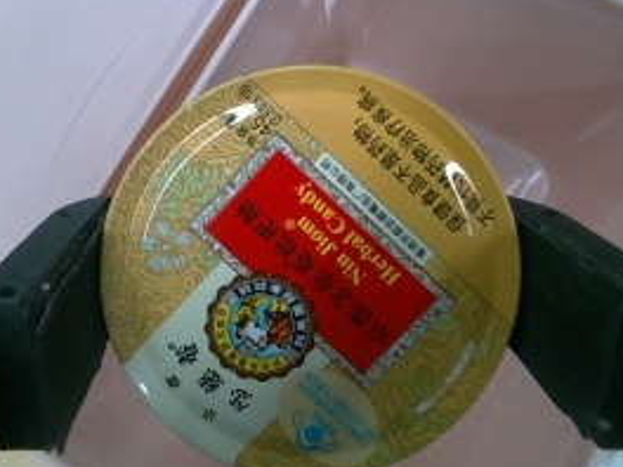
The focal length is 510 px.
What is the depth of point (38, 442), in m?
0.068
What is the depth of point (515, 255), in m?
0.080
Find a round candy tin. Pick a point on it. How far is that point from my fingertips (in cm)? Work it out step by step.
Where the fingertips would meet: pixel (291, 232), depth ≈ 11.4 cm
Round candy tin: pixel (312, 251), depth ≈ 8.0 cm
Ahead = object depth − fingertip depth = 8.0 − 11.4 = -3.4 cm
Right of the fingertips ≈ 0.0 cm
Down from the fingertips ≈ 0.1 cm
Straight-line distance = √(ahead² + right² + down²) = √((-3.4)² + 0.0² + 0.1²) = 3.4 cm
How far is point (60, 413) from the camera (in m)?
0.071
